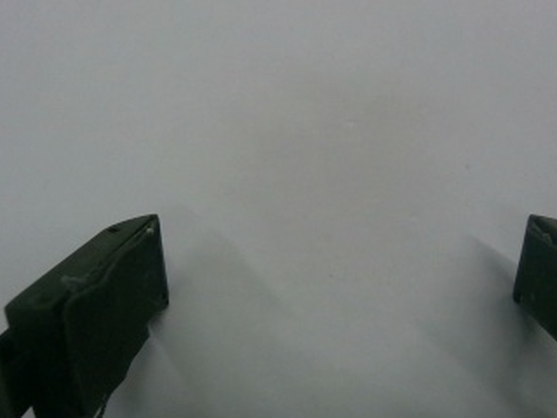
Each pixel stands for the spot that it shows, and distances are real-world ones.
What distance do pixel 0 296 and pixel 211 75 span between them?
9.2 cm

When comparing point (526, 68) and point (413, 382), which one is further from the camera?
point (526, 68)

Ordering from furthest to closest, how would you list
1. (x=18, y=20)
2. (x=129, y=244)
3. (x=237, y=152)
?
1. (x=18, y=20)
2. (x=237, y=152)
3. (x=129, y=244)

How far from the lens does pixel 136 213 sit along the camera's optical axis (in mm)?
115

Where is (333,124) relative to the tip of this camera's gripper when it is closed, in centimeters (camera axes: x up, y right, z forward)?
(3.5, 0.1, 1.4)

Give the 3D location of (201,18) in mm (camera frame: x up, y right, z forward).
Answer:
(75, -30, 151)

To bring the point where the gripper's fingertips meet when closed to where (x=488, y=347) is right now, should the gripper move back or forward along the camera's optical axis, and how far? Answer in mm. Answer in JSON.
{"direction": "back", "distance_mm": 19}

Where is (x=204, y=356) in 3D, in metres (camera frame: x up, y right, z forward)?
(-0.037, -0.018, 0.096)

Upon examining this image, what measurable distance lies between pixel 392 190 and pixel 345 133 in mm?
25

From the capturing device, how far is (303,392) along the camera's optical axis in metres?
0.091

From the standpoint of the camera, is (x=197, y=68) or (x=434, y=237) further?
(x=197, y=68)

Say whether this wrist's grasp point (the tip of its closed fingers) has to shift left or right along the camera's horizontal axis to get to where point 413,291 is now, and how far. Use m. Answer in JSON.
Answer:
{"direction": "right", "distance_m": 0.019}

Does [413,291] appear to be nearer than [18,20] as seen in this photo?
Yes

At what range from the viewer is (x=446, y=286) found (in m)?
0.099

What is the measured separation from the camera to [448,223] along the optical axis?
0.107m

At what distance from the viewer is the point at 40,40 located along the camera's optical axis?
0.494 feet

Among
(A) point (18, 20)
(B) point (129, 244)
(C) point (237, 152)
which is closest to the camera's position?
(B) point (129, 244)

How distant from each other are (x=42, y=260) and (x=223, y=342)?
5.7cm

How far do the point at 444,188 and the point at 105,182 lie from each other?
104 mm

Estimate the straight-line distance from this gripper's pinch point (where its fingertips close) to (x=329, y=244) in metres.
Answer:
0.007

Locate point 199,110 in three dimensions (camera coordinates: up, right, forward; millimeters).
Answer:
(33, -27, 131)

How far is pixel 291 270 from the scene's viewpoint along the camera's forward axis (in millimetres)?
104

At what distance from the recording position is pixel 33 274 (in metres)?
0.109

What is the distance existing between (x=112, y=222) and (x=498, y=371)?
111 millimetres

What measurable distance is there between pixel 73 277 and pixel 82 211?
0.059 meters

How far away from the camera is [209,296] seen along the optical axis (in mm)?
103

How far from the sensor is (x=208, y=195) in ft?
0.381
